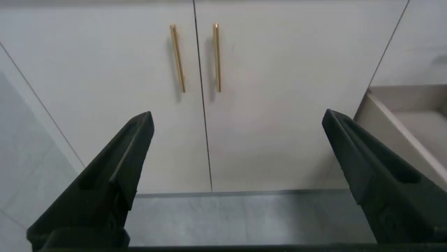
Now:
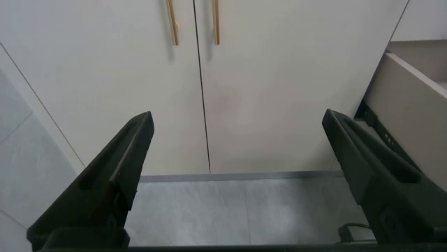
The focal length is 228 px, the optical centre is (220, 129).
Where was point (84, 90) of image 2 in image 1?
[101, 125]
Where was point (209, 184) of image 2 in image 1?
[210, 199]
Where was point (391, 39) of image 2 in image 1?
[370, 85]
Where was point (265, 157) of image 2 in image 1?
[261, 177]
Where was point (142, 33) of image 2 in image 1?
[154, 82]
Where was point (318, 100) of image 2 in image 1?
[308, 132]
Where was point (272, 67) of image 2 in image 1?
[266, 107]
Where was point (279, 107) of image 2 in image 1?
[273, 138]
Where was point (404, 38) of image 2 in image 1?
[381, 85]
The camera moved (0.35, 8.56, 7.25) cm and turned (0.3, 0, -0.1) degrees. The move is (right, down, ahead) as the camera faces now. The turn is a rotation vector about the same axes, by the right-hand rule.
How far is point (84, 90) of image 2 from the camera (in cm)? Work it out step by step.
Match in image 1: (101, 125)
Lens distortion: small
Corrected for the turn = (101, 125) rotated by (-0.3, 0, 0.1) degrees = (101, 126)
Shift in y = 126 - 90 = 36 px
Pixels from centre = 126 - 129 = -3 px
Depth = (focal length · move down - pixels from centre · move ahead) / shift = (228 · 8.56 - (-3) · 7.25) / 36 = (1951.68 - (-21.75)) / 36 = 1973.43 / 36 = 54.8 cm
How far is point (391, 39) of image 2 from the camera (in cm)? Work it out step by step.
Match in image 1: (370, 85)
Lens distortion: too large to triangulate
Depth ≈ 46.4 cm
